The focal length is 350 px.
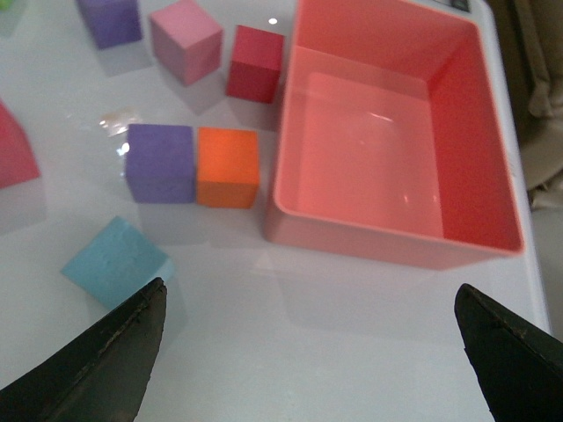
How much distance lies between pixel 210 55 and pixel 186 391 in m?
0.372

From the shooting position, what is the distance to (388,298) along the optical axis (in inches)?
15.23

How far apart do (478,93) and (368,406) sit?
1.259ft

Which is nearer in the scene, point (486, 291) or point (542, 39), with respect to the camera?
point (486, 291)

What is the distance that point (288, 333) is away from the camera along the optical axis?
0.349 meters

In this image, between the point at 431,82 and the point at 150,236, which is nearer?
the point at 150,236

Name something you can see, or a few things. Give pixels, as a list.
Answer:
- coral bin [493,247]

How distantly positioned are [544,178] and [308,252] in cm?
93.1

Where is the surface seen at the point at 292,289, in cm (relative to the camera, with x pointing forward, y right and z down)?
(36.6, 1.1, 7.8)

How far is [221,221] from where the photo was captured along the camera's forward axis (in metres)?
0.378

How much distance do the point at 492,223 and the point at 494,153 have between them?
0.081 meters

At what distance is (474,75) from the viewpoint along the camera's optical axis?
0.443 m

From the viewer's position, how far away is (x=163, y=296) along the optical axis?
9.8 cm

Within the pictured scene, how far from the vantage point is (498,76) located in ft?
1.979

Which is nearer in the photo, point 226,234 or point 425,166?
point 226,234

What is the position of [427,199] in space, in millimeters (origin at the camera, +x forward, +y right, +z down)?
(453, 188, -21)

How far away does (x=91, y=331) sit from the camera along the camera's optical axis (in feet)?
0.246

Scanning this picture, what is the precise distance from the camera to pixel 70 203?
35.0 centimetres
